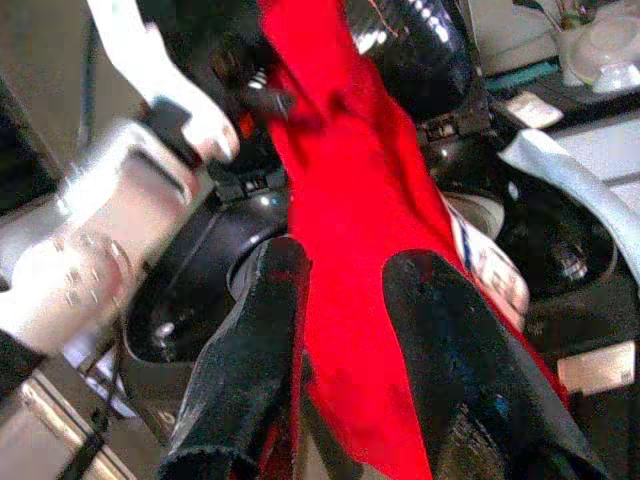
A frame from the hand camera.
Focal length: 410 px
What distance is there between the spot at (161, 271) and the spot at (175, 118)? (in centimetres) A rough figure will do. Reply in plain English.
Measured point to point, the spot at (161, 271) and the spot at (175, 118) are 40 cm apart.
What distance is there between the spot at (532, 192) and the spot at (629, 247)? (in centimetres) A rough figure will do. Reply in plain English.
Measured point to point, the spot at (532, 192) and the spot at (629, 247) are 16 cm apart.
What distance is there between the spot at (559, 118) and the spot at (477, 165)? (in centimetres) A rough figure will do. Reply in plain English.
Measured point to point, the spot at (559, 118) and the spot at (477, 165) are 49 cm apart.
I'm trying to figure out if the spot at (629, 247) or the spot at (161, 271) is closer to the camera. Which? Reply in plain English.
The nearer to the camera, of the spot at (629, 247) and the spot at (161, 271), is the spot at (629, 247).
